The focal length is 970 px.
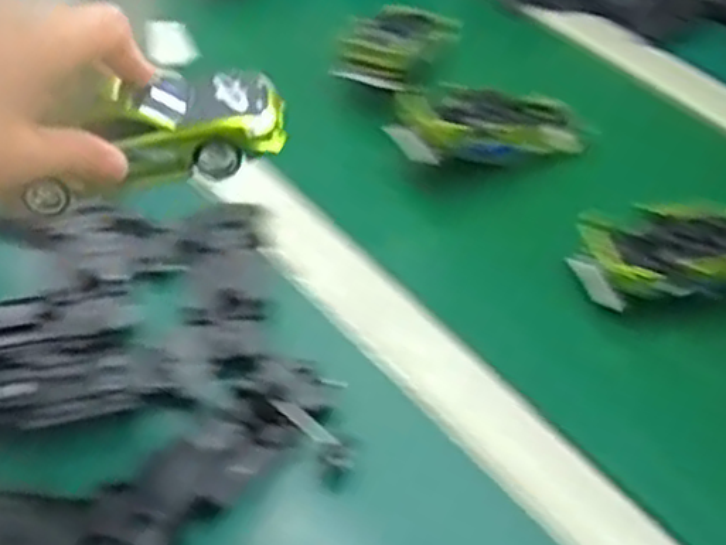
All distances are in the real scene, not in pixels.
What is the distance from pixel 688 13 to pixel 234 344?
51.1cm

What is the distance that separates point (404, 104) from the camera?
63.5 centimetres

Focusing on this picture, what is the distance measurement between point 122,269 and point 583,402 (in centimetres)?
30.3

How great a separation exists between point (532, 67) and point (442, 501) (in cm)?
59.0

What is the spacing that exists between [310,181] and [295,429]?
305 millimetres

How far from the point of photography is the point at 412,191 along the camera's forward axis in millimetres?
705

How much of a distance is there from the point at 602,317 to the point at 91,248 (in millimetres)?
327

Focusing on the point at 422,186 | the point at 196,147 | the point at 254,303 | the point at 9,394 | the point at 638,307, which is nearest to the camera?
the point at 196,147

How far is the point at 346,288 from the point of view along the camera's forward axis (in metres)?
0.56

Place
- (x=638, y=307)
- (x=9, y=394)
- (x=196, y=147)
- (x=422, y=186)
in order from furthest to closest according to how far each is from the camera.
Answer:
(x=422, y=186) > (x=638, y=307) > (x=9, y=394) > (x=196, y=147)

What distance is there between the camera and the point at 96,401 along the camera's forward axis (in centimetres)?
46.2

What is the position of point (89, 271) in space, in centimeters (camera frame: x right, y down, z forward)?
(-14.5, -0.1, 51.0)

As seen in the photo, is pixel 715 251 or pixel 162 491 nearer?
pixel 162 491

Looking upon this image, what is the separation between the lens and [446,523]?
0.46 m

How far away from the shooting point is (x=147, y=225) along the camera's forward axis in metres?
0.56

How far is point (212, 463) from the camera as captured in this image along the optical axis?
450 millimetres

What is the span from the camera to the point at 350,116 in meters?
0.72

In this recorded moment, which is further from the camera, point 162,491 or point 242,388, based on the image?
point 242,388

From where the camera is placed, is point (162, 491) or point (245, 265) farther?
point (245, 265)

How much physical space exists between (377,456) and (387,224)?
0.26 m

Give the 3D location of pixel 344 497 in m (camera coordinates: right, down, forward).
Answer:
(-0.009, 0.110, 0.476)

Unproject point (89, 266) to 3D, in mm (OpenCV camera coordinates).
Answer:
(-146, -3, 513)

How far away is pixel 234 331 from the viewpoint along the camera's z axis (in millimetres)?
506
